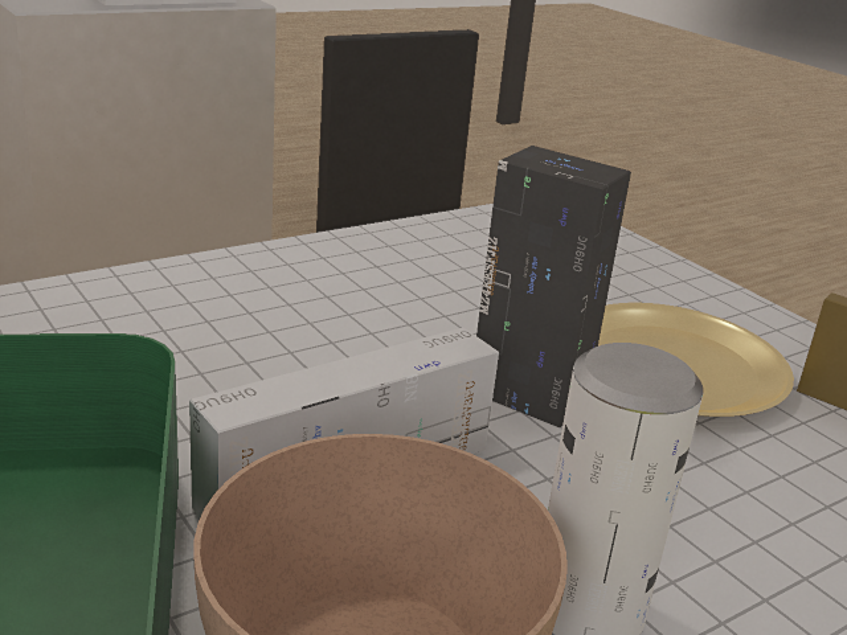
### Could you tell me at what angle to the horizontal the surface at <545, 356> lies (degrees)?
90

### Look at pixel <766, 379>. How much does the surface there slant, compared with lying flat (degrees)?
23

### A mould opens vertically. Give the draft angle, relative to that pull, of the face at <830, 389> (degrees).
0

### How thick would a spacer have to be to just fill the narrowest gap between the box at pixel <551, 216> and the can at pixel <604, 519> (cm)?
13.2

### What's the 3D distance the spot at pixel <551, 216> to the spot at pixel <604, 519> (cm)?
20.6

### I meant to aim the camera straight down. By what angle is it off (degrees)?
63

